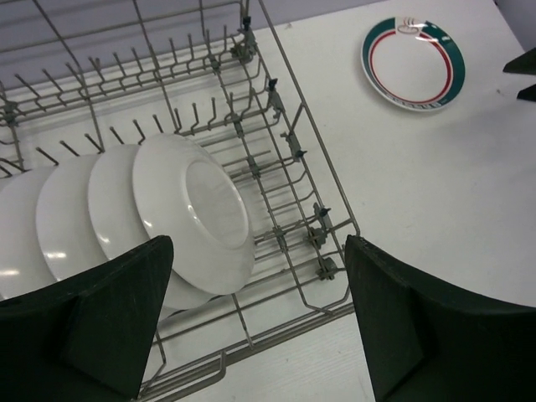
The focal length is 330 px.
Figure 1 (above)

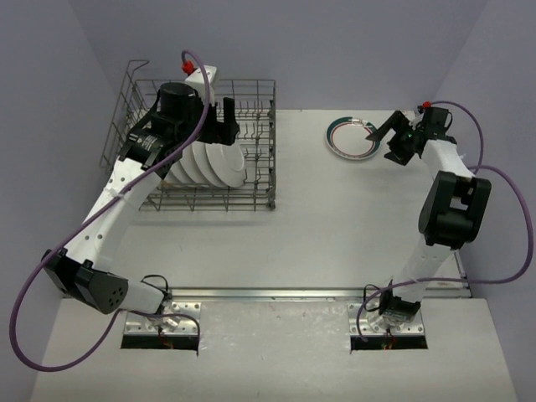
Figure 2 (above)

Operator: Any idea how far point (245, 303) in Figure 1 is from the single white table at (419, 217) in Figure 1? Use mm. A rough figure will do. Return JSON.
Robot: {"value_mm": 306}
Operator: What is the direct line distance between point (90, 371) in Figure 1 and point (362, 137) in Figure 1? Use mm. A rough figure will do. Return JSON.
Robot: {"value_mm": 535}
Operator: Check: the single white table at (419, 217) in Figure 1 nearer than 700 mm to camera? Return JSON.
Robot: {"value": true}
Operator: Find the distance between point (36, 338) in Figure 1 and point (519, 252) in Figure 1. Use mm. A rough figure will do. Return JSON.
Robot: {"value_mm": 657}
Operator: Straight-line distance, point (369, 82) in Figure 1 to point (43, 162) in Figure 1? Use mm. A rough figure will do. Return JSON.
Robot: {"value_mm": 536}
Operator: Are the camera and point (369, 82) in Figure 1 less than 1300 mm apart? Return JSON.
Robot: {"value": true}
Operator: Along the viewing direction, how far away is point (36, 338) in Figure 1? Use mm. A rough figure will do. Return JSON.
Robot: {"value_mm": 64}
